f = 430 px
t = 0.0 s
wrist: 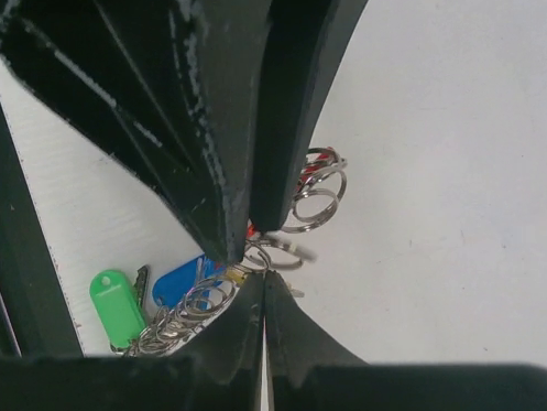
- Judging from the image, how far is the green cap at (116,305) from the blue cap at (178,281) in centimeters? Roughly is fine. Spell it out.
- Four centimetres
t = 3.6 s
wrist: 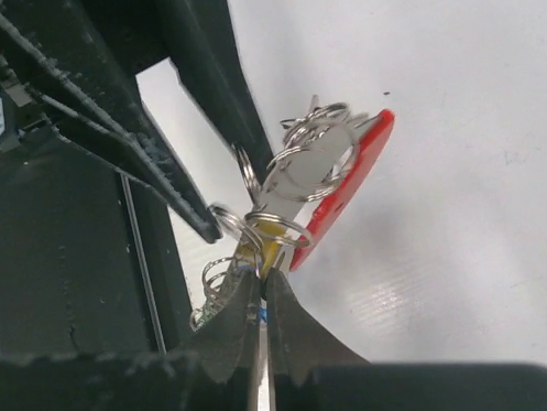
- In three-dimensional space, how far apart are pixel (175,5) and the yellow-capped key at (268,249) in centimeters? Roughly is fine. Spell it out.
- Eight centimetres
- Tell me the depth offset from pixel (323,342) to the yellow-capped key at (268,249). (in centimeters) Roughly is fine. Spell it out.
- Six centimetres
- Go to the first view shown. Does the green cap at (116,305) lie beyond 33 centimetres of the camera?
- No
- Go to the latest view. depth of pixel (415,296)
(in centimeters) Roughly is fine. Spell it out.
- Twenty-six centimetres
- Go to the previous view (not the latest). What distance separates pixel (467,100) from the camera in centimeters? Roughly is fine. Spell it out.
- Thirty-two centimetres
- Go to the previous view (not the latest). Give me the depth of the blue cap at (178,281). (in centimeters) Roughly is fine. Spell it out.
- Twenty-six centimetres
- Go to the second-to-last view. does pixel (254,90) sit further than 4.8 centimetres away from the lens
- Yes
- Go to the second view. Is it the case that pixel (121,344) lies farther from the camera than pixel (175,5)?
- Yes
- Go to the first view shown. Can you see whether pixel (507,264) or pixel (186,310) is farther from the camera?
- Pixel (507,264)
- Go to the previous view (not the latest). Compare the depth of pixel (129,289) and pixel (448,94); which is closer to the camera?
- Pixel (129,289)
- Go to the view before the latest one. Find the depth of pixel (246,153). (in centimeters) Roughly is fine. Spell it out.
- Ten centimetres
